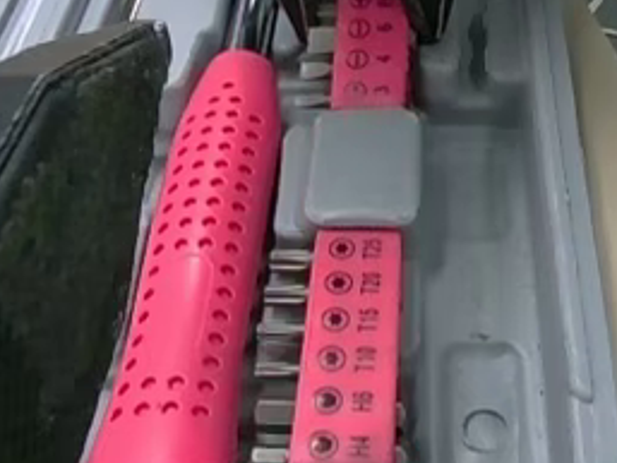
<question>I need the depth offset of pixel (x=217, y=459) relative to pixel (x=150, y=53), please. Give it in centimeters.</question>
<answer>5.6</answer>
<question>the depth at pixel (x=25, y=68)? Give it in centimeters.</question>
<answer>7.8</answer>
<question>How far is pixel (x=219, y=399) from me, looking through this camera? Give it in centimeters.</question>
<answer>15.9</answer>
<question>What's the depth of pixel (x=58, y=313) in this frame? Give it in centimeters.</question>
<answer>7.6</answer>
